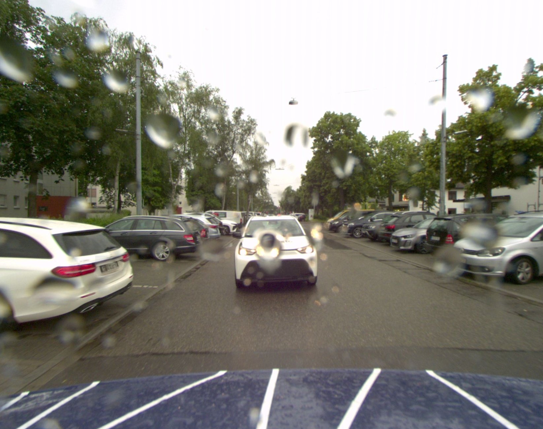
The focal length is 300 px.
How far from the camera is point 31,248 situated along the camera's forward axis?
3913 millimetres

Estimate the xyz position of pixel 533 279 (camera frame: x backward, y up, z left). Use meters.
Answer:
(-6.53, -1.44, -5.81)

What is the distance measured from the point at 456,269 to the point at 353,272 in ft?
8.42

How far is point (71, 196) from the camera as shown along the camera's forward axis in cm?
3387

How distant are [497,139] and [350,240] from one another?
11.1 meters

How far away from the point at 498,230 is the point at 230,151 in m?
32.7

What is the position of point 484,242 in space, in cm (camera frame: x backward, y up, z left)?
(-737, -70, -533)

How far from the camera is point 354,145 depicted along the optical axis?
100 ft

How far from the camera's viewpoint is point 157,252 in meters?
9.79

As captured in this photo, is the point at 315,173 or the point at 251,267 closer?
the point at 251,267

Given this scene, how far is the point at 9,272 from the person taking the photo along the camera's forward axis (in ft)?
12.3

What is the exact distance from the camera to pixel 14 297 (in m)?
3.63

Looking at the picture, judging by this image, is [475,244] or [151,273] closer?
[475,244]

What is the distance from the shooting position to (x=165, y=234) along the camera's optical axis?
9861mm

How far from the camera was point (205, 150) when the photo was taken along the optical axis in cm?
3192

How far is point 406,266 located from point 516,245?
3.51 m

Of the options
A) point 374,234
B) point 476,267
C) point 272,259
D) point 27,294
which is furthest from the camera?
point 374,234

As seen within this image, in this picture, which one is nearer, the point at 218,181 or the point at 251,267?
the point at 251,267

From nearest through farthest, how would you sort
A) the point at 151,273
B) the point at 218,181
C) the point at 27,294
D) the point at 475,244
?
the point at 27,294
the point at 475,244
the point at 151,273
the point at 218,181

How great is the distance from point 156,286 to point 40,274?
3536 millimetres

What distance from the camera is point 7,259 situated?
3.80 m

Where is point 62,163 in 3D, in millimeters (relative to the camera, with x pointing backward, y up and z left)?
(-22345, 3746, 15267)

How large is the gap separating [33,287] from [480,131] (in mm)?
22167
